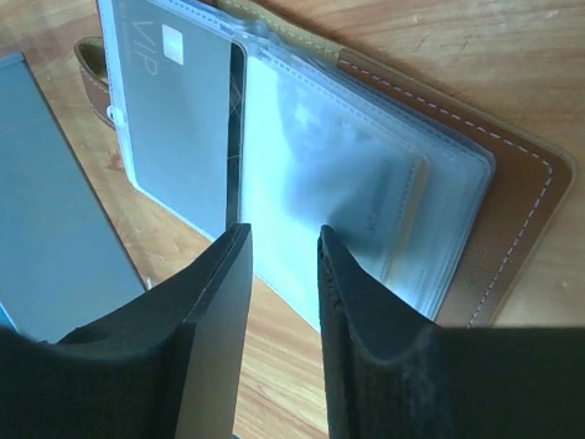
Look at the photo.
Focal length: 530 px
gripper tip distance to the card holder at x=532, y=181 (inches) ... 3
